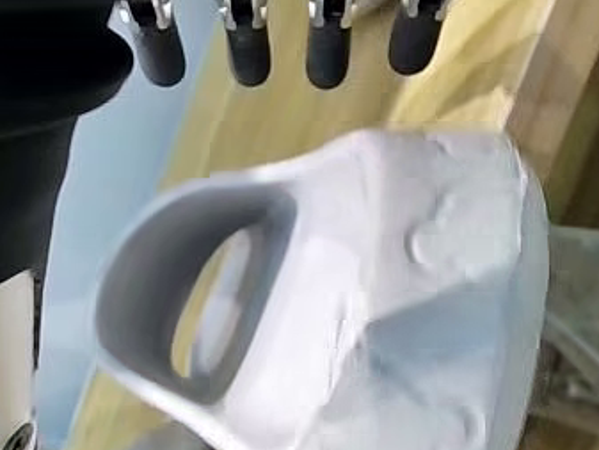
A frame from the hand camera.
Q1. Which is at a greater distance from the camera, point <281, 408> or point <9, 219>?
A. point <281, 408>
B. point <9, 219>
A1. A

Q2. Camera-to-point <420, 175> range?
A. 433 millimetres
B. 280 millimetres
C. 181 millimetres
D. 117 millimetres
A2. D

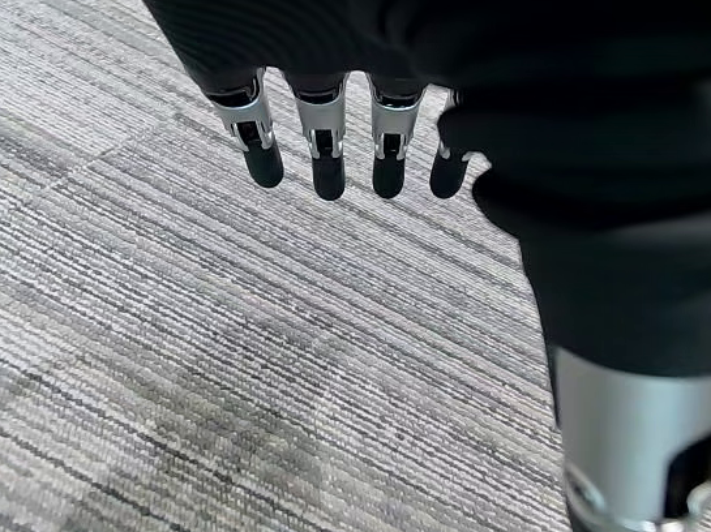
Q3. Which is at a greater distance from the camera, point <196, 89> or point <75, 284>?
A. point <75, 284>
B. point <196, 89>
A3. B

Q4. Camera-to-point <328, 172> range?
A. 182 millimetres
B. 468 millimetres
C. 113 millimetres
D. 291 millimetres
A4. A

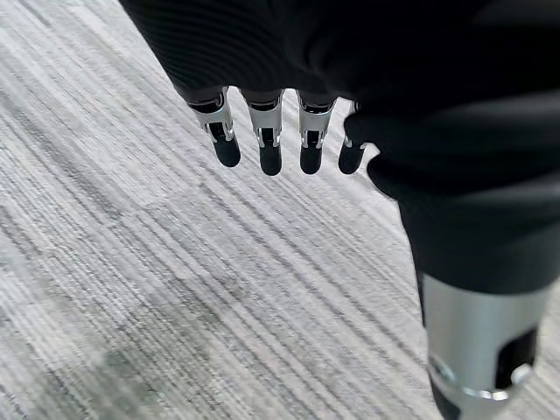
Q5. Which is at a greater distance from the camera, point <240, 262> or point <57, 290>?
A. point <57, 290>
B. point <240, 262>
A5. B

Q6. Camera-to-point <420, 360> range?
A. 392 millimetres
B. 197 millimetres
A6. A

